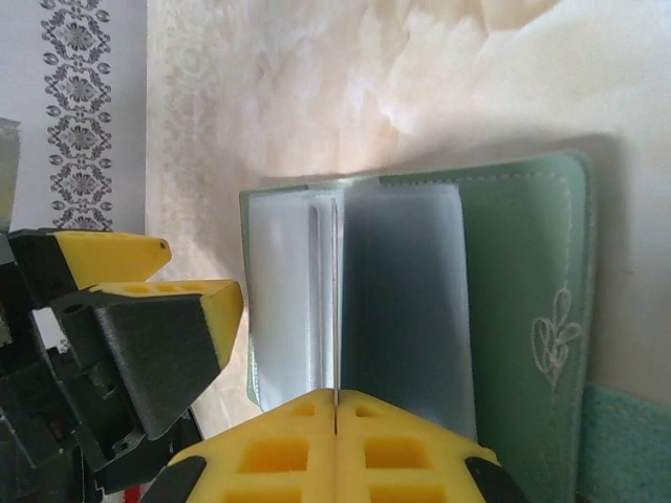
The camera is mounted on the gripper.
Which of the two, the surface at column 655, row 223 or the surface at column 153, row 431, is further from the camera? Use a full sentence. Checking the surface at column 655, row 223 against the surface at column 153, row 431, the farther from the camera turns out to be the surface at column 153, row 431.
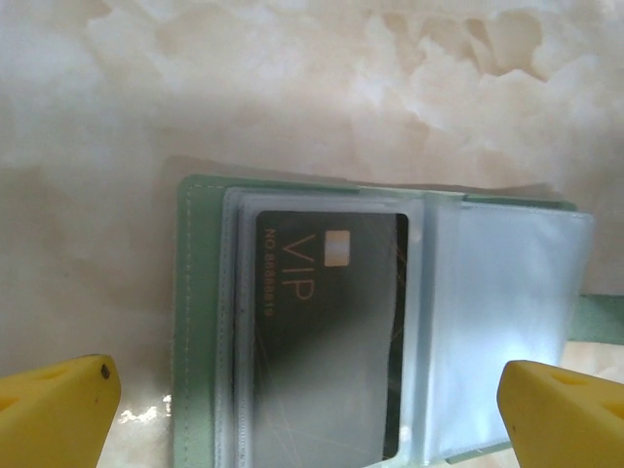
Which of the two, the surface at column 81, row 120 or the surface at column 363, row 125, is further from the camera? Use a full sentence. Checking the surface at column 81, row 120 against the surface at column 363, row 125, the farther from the camera turns out to be the surface at column 363, row 125.
